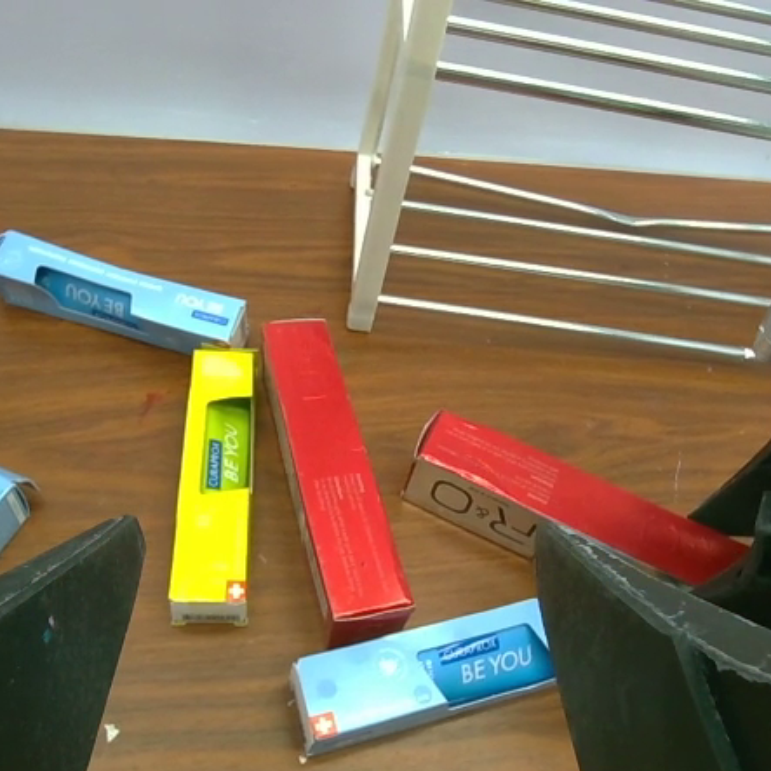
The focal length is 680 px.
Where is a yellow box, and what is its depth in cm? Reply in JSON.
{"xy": [216, 469], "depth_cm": 36.3}
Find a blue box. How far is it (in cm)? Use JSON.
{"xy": [39, 277], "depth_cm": 42.1}
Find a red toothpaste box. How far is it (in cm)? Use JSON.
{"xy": [488, 482], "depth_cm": 36.8}
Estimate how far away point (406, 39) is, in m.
0.335
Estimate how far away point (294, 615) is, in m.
0.354
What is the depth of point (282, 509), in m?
0.391
